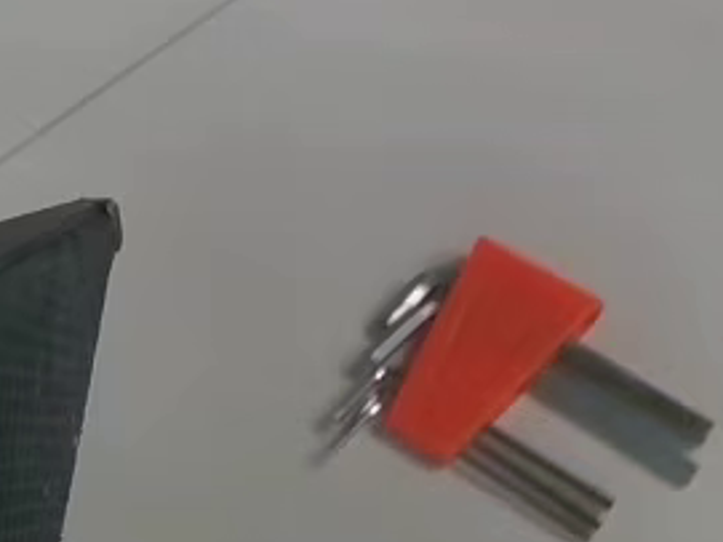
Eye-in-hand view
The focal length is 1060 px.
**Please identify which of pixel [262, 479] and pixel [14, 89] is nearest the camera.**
Pixel [262, 479].

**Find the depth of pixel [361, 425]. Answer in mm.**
Approximately 207 mm.

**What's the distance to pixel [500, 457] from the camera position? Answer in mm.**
Approximately 203 mm.

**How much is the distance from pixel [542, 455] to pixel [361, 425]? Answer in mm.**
Approximately 35 mm.

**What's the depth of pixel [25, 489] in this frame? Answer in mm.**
Approximately 81 mm.

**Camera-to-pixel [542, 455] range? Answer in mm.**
Approximately 204 mm.

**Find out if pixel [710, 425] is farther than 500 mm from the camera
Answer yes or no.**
No.

